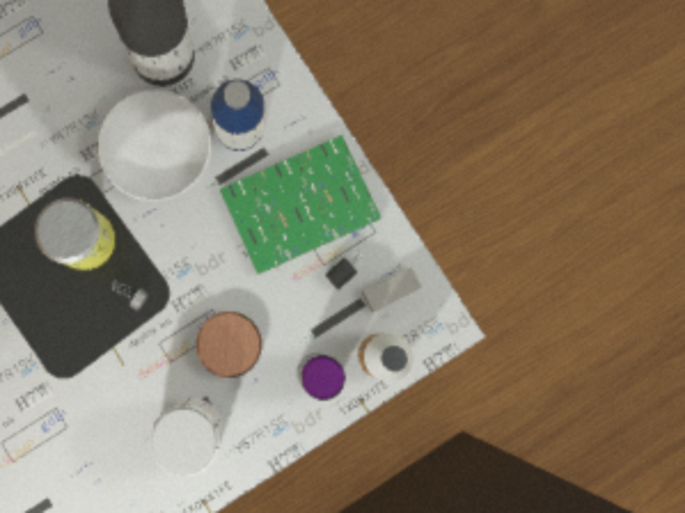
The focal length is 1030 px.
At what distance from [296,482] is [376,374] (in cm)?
103.0

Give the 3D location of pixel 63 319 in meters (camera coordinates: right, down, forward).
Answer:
(-0.310, 0.071, 1.131)

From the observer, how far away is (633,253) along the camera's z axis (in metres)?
2.322

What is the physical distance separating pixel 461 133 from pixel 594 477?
2.541 feet

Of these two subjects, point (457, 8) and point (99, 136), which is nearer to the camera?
point (99, 136)

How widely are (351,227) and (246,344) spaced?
20.6 centimetres

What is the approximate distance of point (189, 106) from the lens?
134.7 centimetres

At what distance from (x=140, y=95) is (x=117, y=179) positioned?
117 millimetres

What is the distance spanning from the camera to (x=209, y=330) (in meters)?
1.328

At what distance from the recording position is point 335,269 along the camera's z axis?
53.03 inches

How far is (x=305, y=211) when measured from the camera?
4.468 ft

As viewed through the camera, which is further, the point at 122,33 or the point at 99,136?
the point at 99,136

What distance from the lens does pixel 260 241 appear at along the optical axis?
4.442ft

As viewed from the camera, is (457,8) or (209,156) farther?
(457,8)

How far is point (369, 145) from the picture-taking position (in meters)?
2.291

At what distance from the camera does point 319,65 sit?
2.295 m

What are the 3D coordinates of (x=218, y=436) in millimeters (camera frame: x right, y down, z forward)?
(-147, 212, 1234)

